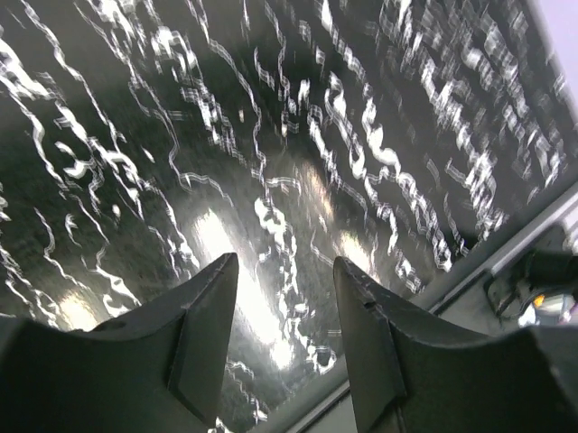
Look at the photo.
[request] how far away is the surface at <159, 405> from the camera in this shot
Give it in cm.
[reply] 6.6 centimetres.
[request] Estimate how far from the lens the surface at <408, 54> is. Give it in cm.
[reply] 45.9 centimetres.
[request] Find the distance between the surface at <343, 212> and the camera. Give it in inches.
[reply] 16.2 inches.
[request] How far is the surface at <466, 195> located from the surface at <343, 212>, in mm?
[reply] 200 millimetres.
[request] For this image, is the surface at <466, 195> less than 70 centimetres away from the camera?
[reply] Yes.
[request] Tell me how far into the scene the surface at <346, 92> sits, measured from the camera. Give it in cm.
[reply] 42.0 centimetres.
